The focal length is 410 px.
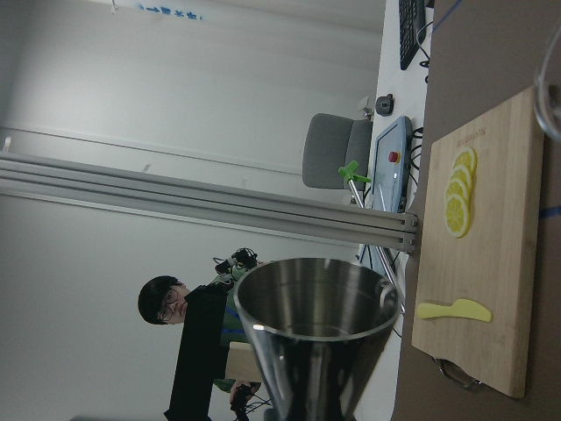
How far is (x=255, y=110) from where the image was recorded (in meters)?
2.733

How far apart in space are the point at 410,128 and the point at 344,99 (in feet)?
5.970

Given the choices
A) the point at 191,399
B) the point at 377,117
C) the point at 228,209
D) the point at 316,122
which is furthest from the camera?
the point at 316,122

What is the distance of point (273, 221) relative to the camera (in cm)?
68.9

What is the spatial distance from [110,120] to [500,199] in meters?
2.617

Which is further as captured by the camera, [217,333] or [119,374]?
[119,374]

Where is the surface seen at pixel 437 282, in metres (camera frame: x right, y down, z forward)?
(0.222, 0.099, 0.577)

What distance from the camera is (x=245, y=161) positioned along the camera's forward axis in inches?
105.24

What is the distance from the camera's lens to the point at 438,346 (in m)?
0.550

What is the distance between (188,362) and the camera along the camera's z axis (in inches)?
48.88

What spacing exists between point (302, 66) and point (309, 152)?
2.640 ft

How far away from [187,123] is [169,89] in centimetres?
26.1

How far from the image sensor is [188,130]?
2.670 m

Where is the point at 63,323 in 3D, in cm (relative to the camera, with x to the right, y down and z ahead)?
(-131.1, 66.6, 245.5)

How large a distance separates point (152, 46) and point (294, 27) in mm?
971

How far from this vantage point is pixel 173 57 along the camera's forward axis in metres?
2.726

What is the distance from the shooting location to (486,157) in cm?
50.2

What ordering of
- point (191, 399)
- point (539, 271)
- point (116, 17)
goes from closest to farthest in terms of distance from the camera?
point (539, 271), point (191, 399), point (116, 17)

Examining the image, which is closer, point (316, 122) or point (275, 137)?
point (316, 122)

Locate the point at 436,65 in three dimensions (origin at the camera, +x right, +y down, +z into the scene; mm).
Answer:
(281, -266, 733)

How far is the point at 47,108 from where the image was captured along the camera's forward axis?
8.548ft

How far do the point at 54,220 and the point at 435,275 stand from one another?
99.72 inches

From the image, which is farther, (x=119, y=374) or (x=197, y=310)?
(x=119, y=374)
